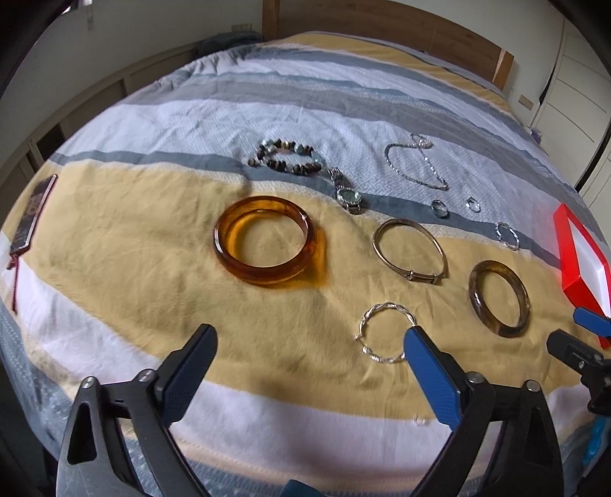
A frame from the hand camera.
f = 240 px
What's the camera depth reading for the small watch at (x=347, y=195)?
It's 8.2 in away.
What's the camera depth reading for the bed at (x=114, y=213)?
It's 6.5 in away.
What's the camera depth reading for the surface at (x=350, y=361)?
It's 5.2 in away.
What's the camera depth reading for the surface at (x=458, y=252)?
It's 7.3 in away.
